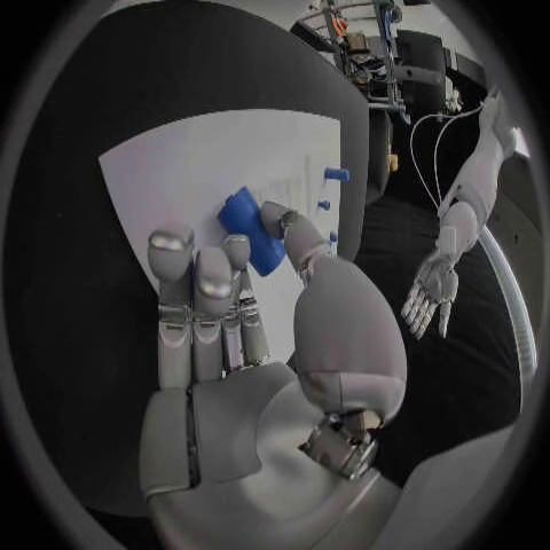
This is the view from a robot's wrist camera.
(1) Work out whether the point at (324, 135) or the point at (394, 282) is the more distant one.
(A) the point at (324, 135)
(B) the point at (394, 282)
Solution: (B) the point at (394, 282)
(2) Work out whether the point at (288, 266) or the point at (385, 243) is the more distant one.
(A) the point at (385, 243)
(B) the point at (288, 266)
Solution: (A) the point at (385, 243)
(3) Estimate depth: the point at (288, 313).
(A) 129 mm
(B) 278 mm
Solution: (B) 278 mm
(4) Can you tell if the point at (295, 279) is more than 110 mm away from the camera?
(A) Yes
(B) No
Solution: (A) Yes
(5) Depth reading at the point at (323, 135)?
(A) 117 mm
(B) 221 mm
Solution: (B) 221 mm
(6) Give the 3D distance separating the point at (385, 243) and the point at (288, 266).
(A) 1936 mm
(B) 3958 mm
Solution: (A) 1936 mm
